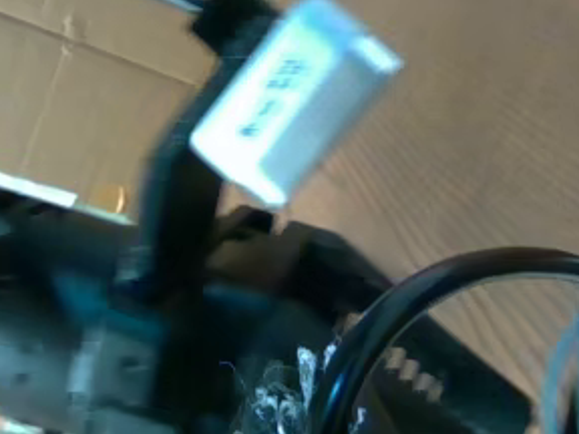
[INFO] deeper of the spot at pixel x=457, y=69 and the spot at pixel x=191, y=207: the spot at pixel x=457, y=69
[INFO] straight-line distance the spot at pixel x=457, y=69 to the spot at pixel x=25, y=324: 31.4 cm
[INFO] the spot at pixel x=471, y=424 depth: 17.7 cm
